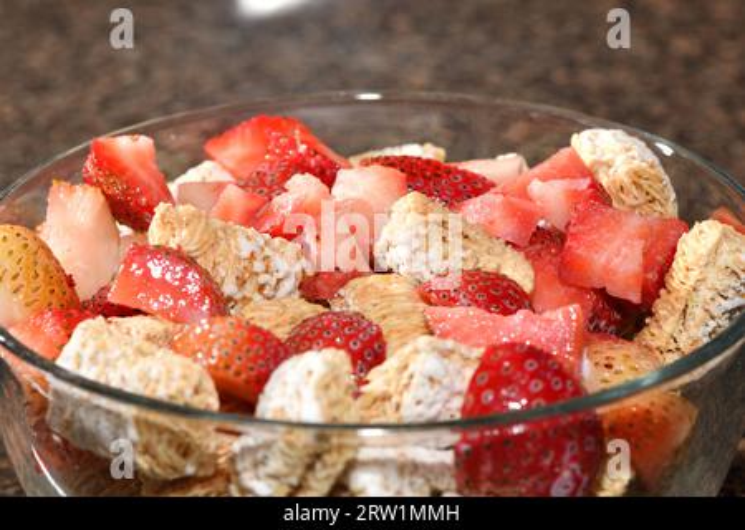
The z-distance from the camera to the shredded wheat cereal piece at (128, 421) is twenty-eight centimetres.
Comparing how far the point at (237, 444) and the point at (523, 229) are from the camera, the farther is the point at (523, 229).
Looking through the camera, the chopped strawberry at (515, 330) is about thirty-two centimetres away.
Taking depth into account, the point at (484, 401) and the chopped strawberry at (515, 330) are three centimetres apart.
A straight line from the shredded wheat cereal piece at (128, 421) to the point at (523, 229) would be ten centimetres long.
